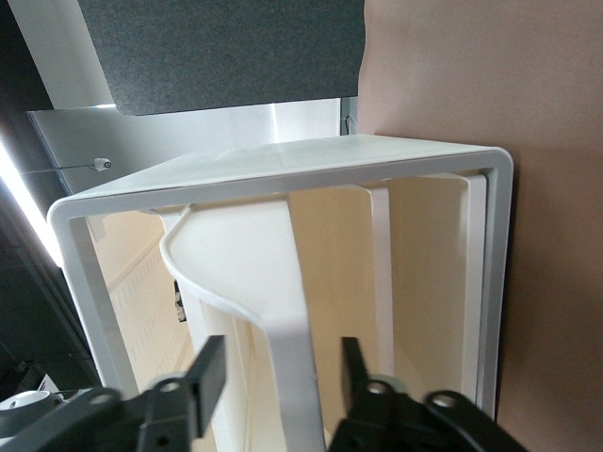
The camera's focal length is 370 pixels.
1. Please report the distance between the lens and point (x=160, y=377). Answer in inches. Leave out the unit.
12.7
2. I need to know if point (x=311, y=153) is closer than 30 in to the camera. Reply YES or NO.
YES
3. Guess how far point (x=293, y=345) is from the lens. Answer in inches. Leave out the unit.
4.4
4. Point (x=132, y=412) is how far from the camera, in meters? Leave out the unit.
0.109
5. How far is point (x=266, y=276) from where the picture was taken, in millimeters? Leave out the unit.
137
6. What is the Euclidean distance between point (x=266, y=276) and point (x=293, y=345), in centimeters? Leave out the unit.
3.2
